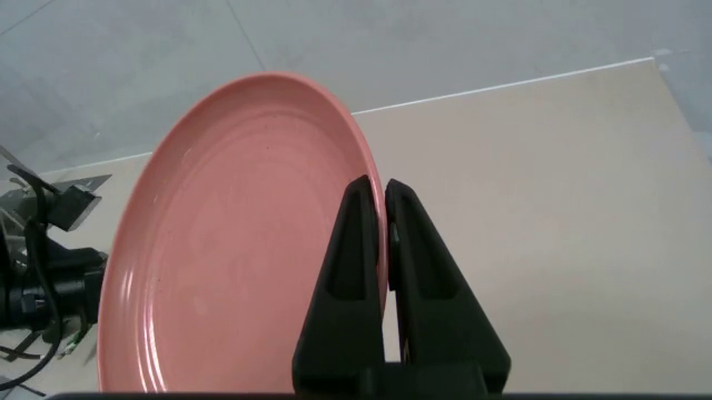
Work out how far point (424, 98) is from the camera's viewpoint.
Its depth is about 65.1 centimeters.
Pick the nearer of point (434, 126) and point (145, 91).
point (434, 126)
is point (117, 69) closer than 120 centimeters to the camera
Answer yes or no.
yes
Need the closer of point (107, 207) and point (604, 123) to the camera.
It looks like point (604, 123) is nearer.
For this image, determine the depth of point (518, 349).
It's 28.7 centimeters away.
